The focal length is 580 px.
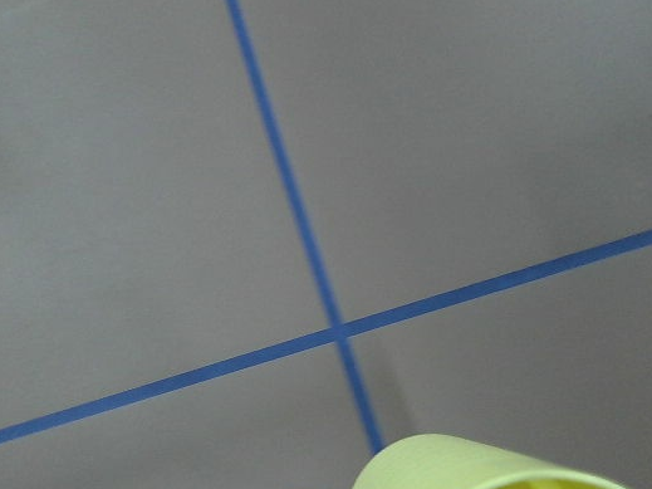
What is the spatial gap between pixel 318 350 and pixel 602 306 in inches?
7.53

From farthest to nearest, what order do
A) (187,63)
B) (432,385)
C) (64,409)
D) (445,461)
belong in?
(187,63)
(64,409)
(432,385)
(445,461)

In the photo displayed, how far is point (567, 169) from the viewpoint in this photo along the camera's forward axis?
0.41 m

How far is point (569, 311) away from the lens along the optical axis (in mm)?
389

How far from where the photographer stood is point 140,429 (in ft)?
1.36

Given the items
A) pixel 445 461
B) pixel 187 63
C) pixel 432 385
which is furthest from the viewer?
pixel 187 63

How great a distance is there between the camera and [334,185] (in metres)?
0.44

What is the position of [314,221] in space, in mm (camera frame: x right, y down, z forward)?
(-8, -17, 431)

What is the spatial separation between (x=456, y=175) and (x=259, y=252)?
0.15 m

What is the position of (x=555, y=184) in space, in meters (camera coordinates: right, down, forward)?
(0.160, -0.042, 0.411)

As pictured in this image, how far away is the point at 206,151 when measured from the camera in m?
0.46

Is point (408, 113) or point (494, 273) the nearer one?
point (494, 273)

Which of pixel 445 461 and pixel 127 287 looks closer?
pixel 445 461

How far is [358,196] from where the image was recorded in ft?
1.41

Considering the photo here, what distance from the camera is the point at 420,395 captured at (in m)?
0.39

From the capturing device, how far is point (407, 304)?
40.6cm

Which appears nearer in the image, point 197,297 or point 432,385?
point 432,385

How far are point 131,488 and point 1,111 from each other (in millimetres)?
332

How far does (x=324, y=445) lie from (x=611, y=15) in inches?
14.58

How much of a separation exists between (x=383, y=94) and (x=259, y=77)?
0.330ft

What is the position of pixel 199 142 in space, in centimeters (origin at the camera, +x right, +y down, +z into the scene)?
(-10.0, -8.0, 46.2)

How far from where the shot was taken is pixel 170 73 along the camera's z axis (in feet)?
1.58

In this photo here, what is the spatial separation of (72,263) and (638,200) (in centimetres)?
41.6
